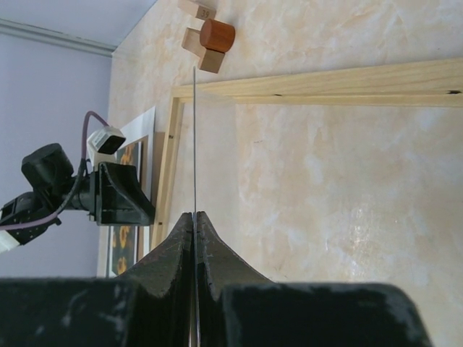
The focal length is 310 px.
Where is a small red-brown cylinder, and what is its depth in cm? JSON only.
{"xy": [218, 32], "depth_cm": 33.6}
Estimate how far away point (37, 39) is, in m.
0.872
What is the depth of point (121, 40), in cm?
89.6
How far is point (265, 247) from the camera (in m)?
0.280
